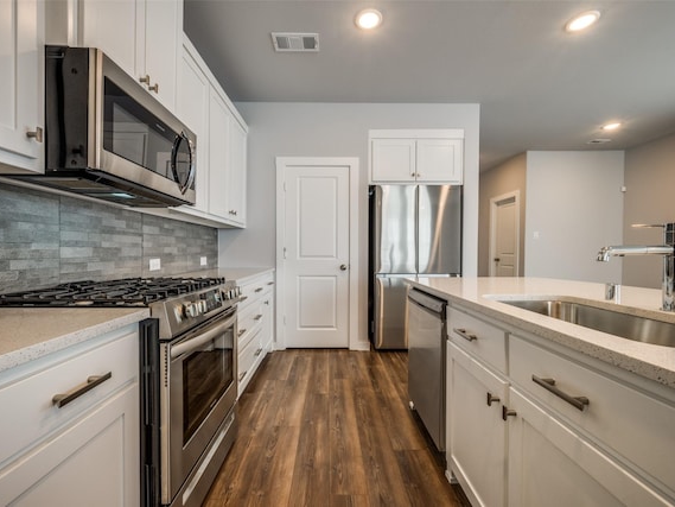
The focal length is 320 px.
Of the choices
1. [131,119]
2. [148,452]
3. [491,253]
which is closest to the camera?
[148,452]

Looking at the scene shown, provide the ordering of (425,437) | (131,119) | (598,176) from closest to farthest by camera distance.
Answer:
(131,119) < (425,437) < (598,176)

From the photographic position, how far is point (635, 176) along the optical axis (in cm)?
508

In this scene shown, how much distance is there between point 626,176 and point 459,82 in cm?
405

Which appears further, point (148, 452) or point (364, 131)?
point (364, 131)

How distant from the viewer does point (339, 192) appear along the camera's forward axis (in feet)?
11.5

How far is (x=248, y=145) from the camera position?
3516 mm

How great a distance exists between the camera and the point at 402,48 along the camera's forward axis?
2598mm

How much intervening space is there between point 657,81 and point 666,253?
10.9 feet

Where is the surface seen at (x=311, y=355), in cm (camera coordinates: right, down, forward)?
(-27, 104, 329)

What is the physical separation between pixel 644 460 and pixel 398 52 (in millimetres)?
2888

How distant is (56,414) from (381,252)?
2.88m

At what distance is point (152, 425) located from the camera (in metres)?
1.02

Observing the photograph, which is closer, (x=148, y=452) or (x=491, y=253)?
(x=148, y=452)

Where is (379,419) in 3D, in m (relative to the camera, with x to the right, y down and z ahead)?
(0.26, 1.05, 2.05)

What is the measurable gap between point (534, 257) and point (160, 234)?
547cm

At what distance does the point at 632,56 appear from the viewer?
273cm

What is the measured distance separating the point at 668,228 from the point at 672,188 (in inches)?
194

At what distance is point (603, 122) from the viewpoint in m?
4.15

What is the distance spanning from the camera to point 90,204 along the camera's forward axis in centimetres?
158

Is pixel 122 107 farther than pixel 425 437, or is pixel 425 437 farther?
pixel 425 437

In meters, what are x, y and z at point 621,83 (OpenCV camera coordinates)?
(2.75, -1.65, 3.18)

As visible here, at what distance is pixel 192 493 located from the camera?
4.04 ft
